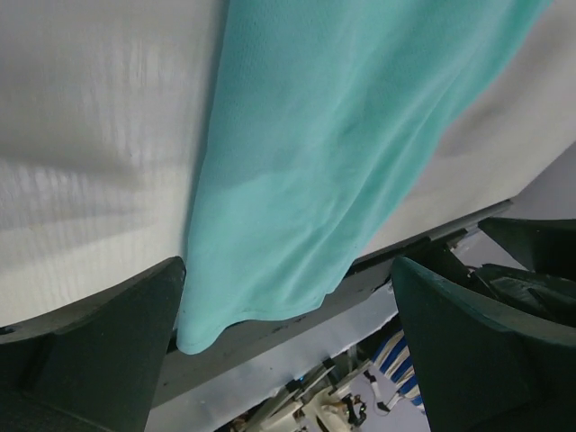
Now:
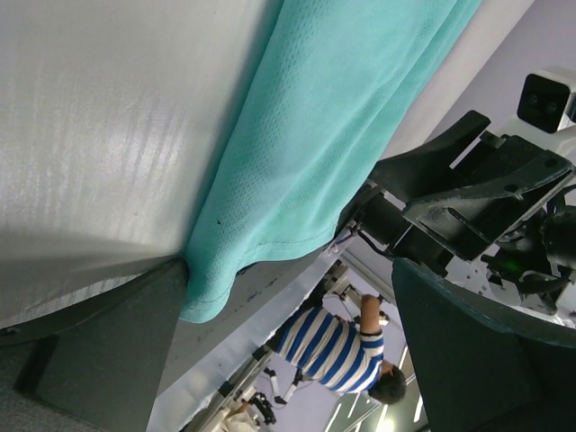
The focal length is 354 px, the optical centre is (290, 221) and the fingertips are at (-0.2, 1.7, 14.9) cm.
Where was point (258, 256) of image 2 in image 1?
[248, 316]
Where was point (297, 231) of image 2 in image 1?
[274, 304]
